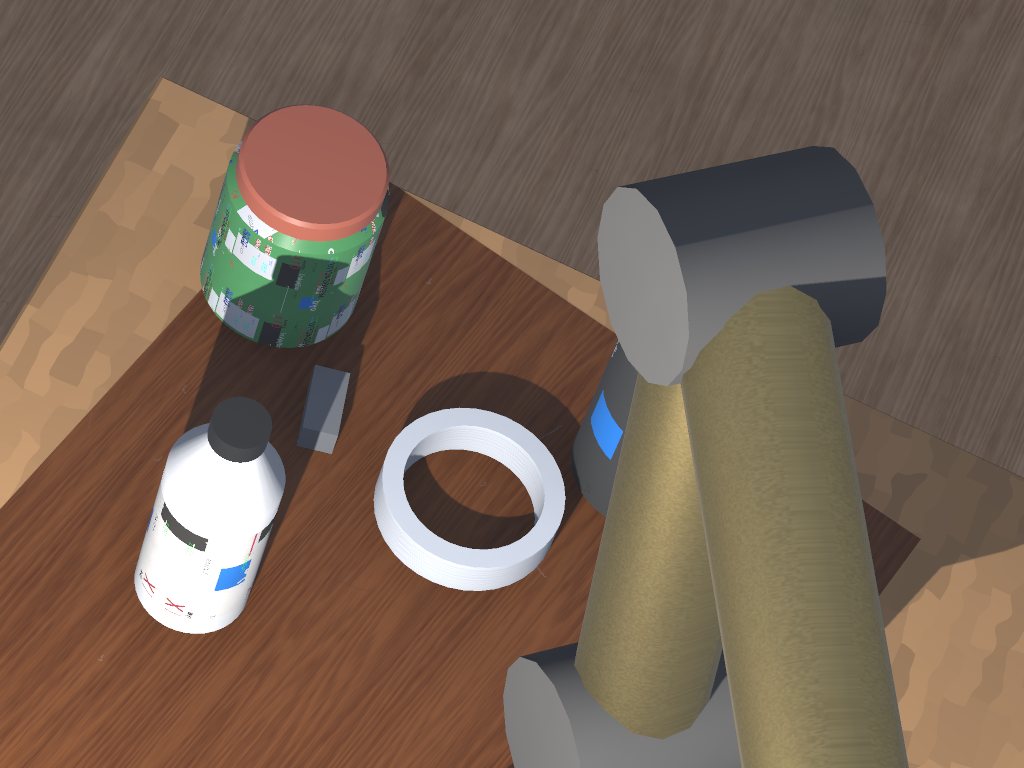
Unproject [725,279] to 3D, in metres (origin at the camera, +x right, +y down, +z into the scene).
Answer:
(0.087, -0.043, 1.837)

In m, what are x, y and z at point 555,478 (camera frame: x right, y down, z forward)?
(0.023, 0.050, 2.370)

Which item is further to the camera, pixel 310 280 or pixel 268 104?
pixel 268 104

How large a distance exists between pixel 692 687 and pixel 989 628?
15.99 inches

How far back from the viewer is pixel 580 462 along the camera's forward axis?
2.382m

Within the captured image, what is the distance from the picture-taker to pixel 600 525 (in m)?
2.389

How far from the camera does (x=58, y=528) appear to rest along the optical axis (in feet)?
7.598

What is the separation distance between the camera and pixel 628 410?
231.4 centimetres

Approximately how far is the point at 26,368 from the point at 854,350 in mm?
1284

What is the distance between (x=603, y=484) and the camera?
7.769 ft

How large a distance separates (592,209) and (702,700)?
1.523 m

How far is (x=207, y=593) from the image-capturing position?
2266 mm

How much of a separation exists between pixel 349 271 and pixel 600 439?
158 millimetres

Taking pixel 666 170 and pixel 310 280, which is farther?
pixel 666 170

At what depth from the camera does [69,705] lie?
7.420 feet

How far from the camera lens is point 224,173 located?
2.461m

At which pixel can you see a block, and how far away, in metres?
(323,409), 2.369 metres

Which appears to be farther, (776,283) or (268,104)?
(268,104)
